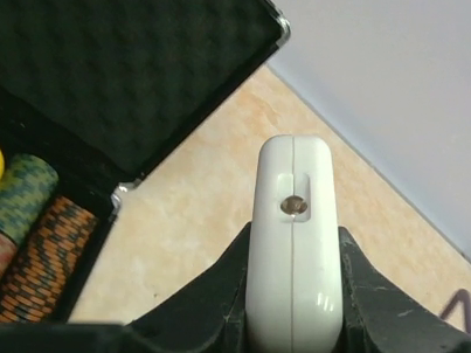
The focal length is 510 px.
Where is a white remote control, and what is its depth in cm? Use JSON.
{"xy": [292, 275], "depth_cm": 9.1}
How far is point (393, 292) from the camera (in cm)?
9.7
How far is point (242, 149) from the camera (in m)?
0.654
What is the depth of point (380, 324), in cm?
8.1
